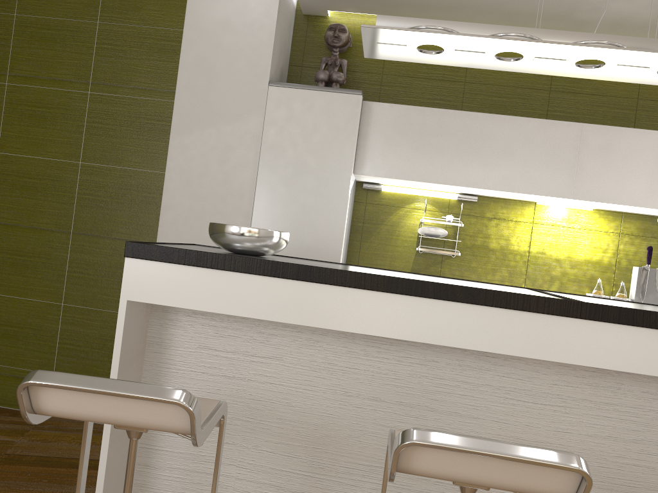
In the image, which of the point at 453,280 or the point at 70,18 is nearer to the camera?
the point at 453,280

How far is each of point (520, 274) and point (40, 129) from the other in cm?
302

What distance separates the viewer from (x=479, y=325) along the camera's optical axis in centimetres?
179

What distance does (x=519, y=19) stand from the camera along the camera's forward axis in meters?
3.36

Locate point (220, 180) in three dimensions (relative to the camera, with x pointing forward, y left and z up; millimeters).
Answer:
(3256, 619, 376)

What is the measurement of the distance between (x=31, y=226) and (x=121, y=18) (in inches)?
52.5

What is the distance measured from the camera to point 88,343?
333cm

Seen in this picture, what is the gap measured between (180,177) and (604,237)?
2.57 meters

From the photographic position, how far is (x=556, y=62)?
6.91 feet

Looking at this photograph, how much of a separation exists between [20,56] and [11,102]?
0.28 metres

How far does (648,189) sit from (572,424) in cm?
177

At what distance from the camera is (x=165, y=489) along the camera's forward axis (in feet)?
6.88

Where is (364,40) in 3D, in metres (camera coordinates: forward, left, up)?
(2.14, -0.13, 0.77)

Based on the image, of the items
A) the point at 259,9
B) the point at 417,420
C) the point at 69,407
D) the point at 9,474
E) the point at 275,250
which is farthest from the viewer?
the point at 259,9

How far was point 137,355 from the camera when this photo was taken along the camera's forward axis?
6.72 feet

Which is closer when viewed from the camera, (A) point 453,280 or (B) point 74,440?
(A) point 453,280

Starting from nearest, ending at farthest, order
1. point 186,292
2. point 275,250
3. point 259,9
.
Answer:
point 186,292 < point 275,250 < point 259,9

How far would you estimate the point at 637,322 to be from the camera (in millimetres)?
1732

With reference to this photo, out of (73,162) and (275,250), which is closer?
(275,250)

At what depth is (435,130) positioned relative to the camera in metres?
3.27

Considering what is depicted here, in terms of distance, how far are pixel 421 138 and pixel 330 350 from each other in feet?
5.49

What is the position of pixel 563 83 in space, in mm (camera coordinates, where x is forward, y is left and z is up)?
(3520, -1451, 1010)

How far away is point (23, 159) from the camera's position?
133 inches
